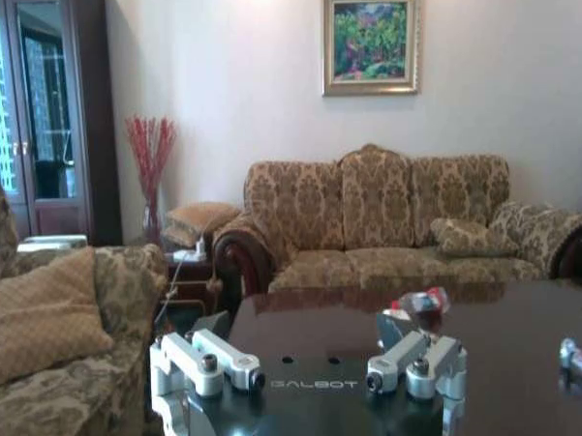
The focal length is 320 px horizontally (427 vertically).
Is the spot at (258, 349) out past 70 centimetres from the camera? yep
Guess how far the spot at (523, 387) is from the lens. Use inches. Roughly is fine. 32 inches
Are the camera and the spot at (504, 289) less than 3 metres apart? yep
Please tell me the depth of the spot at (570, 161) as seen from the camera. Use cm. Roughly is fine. 281 centimetres
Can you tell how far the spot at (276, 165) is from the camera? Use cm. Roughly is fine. 254 centimetres
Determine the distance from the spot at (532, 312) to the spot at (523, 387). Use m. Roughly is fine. 0.51 metres
